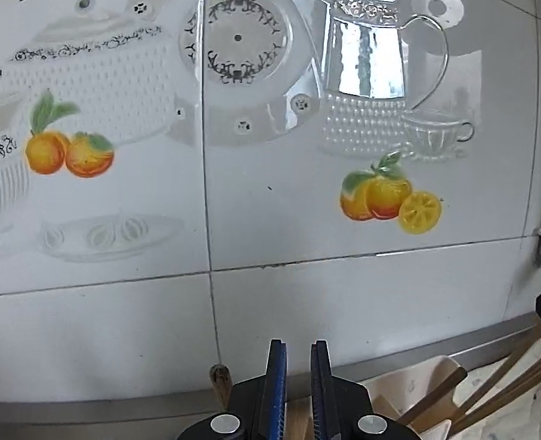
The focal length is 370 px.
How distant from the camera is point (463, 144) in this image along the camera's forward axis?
0.943 feet

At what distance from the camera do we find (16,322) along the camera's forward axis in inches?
9.13

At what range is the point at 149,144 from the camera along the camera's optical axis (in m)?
0.230

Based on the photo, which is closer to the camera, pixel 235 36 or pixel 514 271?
pixel 235 36

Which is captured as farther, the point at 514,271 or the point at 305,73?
the point at 514,271

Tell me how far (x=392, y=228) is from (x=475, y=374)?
201mm

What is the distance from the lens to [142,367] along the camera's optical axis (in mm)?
269

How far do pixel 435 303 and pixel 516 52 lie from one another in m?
0.270

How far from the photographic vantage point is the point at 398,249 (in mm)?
298

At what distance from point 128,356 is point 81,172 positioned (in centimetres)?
14.6

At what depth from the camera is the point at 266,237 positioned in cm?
26.7

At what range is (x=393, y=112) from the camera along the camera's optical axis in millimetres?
265

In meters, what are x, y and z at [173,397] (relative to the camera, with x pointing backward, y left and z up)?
(-0.277, 0.085, -0.148)

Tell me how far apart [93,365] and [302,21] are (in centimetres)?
30.4

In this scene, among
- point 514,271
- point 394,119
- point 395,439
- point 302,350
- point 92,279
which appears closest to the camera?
point 395,439

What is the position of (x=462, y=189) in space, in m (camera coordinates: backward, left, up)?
(-0.300, -0.172, 0.031)

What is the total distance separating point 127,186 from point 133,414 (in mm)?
183

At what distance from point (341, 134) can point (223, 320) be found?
0.545 ft

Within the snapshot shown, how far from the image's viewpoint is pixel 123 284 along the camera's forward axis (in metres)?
0.249

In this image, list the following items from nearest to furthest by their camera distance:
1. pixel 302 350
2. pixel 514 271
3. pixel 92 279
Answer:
pixel 92 279 → pixel 302 350 → pixel 514 271

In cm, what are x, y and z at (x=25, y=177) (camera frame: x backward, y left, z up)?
(-21.1, 16.9, 3.4)

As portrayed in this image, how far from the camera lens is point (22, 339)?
237 mm

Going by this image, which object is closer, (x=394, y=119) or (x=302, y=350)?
(x=394, y=119)
